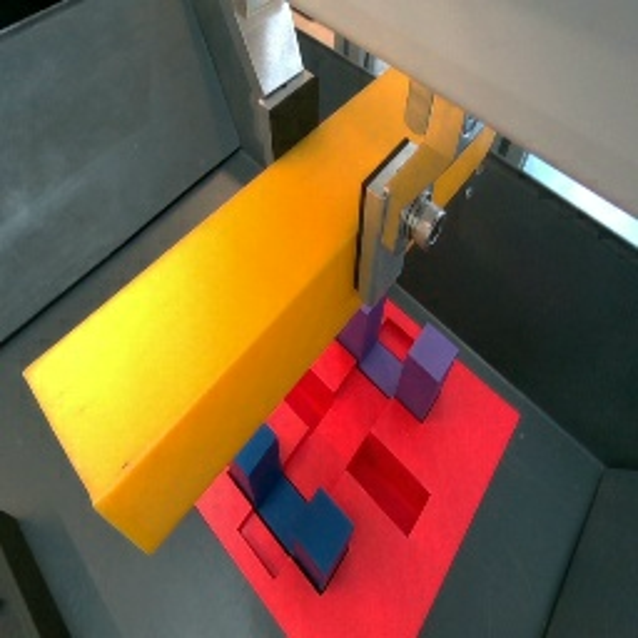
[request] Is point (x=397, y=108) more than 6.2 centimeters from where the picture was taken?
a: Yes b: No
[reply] a
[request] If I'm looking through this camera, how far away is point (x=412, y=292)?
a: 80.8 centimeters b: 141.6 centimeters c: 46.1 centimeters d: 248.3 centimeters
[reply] c
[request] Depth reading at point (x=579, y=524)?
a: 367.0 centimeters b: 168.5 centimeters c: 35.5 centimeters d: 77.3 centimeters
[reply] c
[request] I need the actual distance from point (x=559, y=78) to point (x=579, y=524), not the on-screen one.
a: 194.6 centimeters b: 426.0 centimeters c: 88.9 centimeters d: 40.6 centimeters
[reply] d
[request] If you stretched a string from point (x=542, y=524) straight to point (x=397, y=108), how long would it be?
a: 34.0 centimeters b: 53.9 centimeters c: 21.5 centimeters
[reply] a
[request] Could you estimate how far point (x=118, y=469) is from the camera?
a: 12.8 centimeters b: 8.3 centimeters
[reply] b
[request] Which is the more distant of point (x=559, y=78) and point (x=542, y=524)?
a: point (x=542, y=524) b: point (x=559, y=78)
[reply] a
